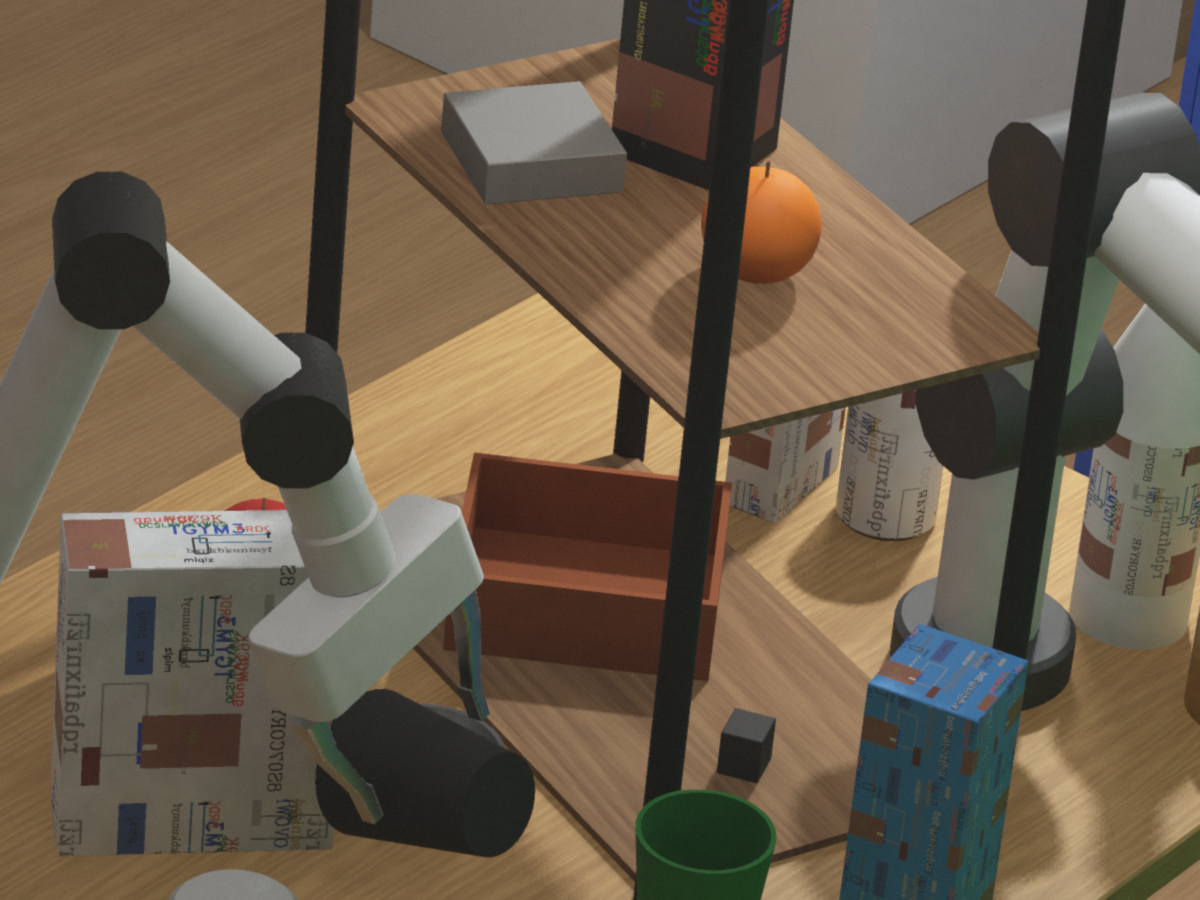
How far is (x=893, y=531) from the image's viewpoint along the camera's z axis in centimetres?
347.5

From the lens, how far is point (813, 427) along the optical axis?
3.492 metres

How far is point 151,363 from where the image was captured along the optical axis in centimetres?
475.6

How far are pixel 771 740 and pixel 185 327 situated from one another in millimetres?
587

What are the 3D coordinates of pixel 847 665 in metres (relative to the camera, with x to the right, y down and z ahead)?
(0.154, 0.134, 3.347)

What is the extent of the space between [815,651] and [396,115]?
43.0 centimetres

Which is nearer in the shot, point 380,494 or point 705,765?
point 705,765

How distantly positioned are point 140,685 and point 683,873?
0.334 metres

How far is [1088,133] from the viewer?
9.827ft

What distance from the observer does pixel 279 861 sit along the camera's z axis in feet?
10.290

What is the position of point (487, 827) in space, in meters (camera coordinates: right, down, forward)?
(-0.062, 0.208, 2.977)

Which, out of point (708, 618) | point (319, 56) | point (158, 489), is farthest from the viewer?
point (319, 56)

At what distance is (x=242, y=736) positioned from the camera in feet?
10.159

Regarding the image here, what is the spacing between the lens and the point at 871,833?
9.908 feet

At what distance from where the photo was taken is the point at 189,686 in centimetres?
307.2

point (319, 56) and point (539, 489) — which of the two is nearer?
point (539, 489)

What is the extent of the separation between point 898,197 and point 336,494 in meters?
2.219

